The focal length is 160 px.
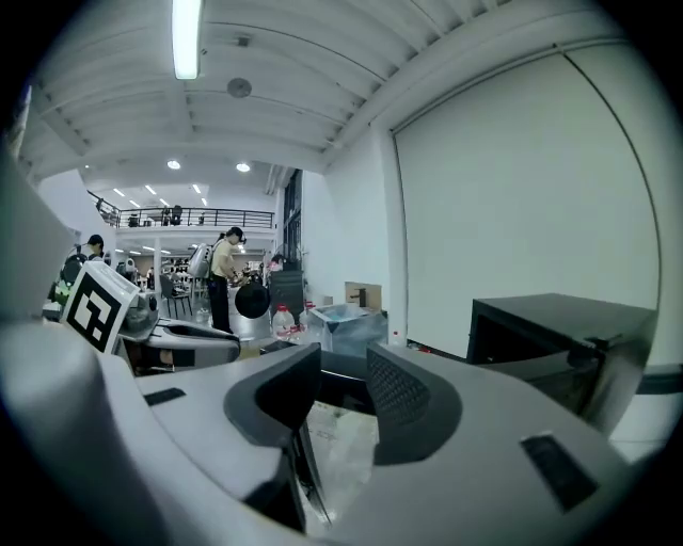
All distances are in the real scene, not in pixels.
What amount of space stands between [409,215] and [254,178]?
5653 millimetres

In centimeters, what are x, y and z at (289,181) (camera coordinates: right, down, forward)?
(-187.1, -291.0, 501.4)

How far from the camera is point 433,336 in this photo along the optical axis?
3.833ft

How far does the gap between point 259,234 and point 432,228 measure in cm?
622.7

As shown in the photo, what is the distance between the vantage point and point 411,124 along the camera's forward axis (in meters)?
1.221

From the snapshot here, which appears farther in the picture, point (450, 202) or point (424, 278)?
point (424, 278)

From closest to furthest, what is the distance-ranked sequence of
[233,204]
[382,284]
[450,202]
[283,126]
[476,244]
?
[476,244] → [450,202] → [382,284] → [283,126] → [233,204]

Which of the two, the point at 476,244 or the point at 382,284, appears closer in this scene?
the point at 476,244

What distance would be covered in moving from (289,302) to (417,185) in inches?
87.12

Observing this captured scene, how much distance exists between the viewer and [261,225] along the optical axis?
5.862m

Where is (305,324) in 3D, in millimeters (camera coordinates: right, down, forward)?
(-437, 659, 1741)

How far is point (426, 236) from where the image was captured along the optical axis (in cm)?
123.5

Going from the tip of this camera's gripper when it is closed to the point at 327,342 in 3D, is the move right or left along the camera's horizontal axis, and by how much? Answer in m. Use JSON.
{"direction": "left", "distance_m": 0.115}

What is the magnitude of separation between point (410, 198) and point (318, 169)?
1.679m

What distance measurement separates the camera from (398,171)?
1431 mm

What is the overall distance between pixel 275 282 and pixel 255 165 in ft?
14.131

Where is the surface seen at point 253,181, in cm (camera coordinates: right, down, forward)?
(-321.7, -300.6, 489.4)

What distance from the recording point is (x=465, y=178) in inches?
35.57

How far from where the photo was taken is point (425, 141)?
3.712 feet

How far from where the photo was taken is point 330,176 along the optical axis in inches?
88.89

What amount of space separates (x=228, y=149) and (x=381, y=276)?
2.556 meters

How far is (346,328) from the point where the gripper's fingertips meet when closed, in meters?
1.036

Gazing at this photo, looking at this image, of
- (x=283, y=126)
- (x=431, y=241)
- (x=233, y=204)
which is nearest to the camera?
(x=431, y=241)

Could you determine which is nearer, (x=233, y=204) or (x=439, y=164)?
(x=439, y=164)

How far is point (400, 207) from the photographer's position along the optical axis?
1.418 metres

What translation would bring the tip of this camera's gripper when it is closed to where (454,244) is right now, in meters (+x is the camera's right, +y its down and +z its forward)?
(0.802, -0.212, 0.929)

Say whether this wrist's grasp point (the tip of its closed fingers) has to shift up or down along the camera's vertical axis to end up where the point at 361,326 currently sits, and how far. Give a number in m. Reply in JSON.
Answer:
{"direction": "down", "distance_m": 0.391}
